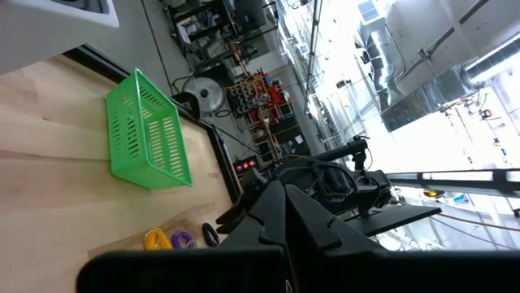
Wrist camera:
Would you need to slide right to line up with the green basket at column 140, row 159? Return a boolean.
False
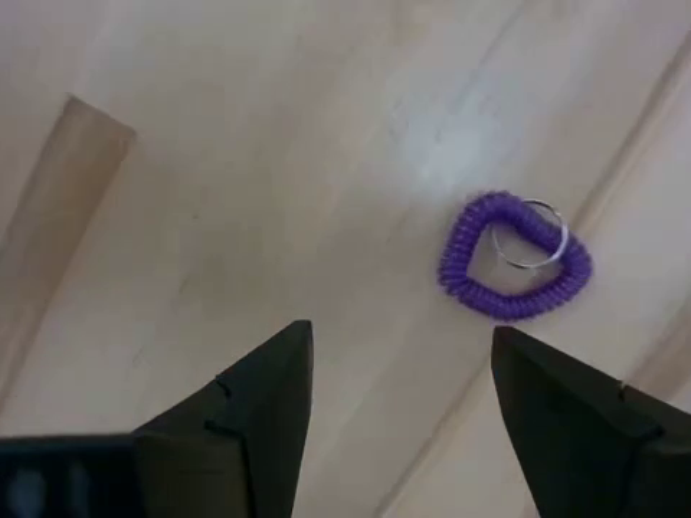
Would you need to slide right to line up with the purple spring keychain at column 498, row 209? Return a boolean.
True
